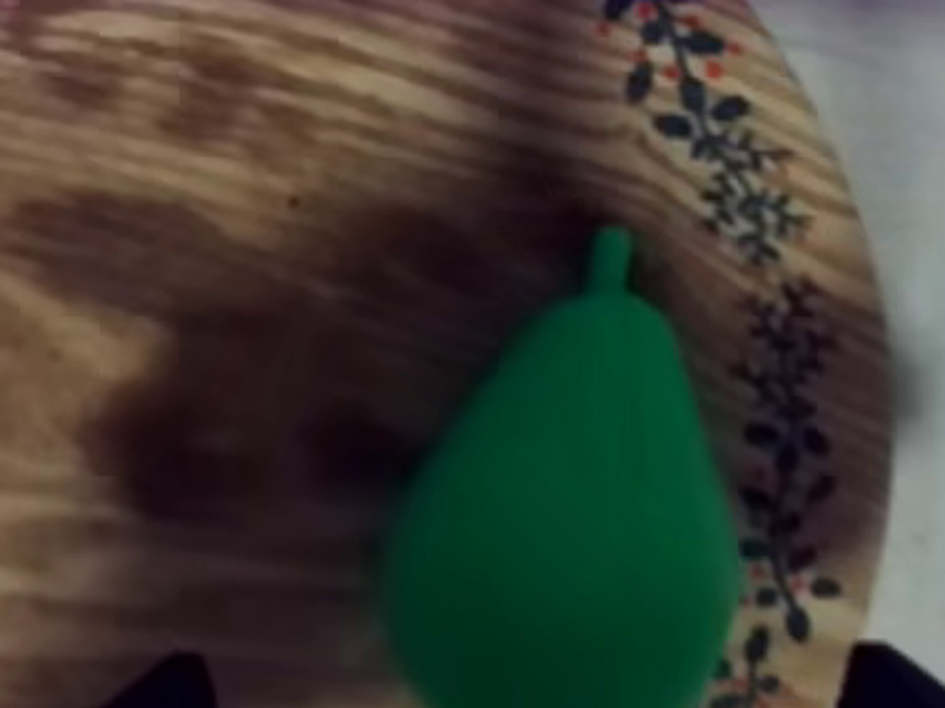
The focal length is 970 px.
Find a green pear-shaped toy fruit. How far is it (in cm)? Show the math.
Pixel: (559, 574)
Edges: (456, 423), (731, 613)
Size in pixels = sqrt((731 - 456)^2 + (613 - 423)^2) = 334 px
True size: about 5.4 cm
Depth = focal length * true size / size in pixels = 970 * 5.4 / 334 = 15.7 cm
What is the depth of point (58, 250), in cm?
16.4
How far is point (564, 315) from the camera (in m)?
0.16
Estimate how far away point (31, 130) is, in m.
0.16
